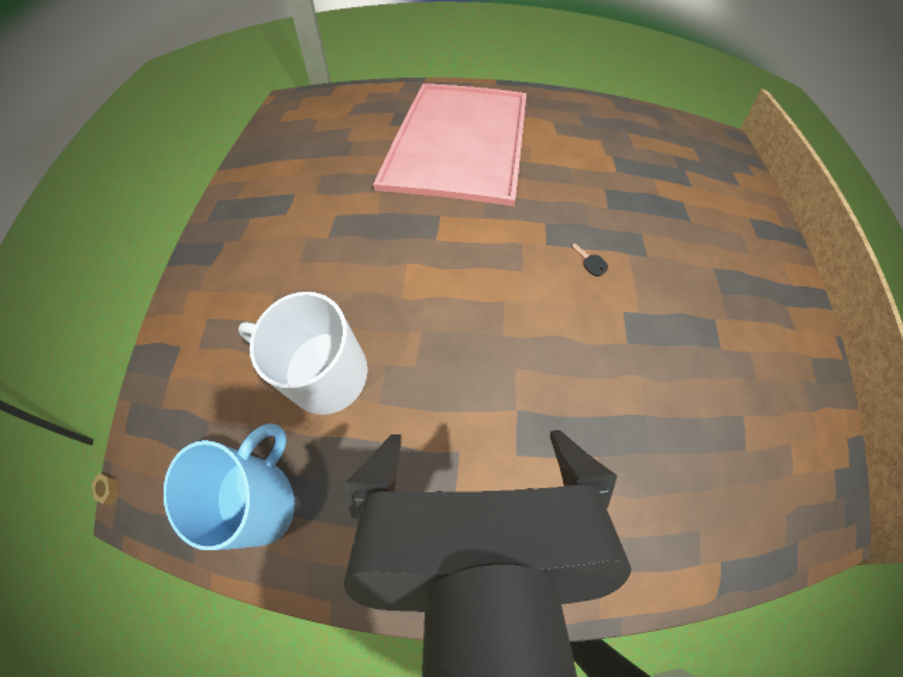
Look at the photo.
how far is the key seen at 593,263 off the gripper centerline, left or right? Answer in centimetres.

My estimate is 15.0 centimetres to the right.

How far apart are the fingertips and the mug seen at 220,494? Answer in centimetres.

Something like 28.5 centimetres.

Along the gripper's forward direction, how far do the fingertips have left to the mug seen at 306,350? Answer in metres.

0.188 metres forward.

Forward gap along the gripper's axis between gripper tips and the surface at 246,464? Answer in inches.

1.8 inches forward.

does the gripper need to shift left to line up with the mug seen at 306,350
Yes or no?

yes

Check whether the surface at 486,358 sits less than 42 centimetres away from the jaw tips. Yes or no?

yes

